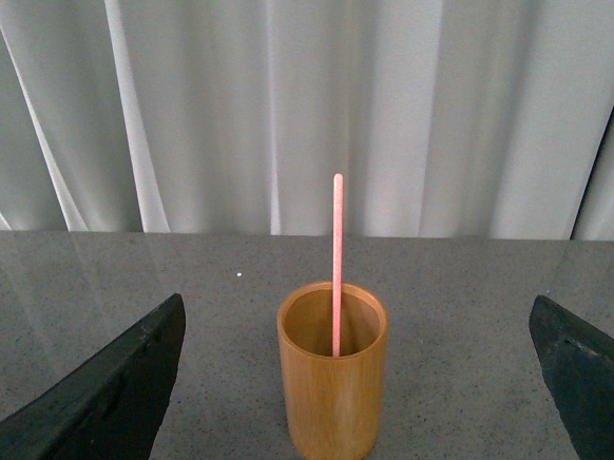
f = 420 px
Does the robot need to move its hand up or down, as its camera sees things, to point at the cup?
=> Down
How far does the TCP still need to travel forward to reach the level of the cup?
=> About 4.6 inches
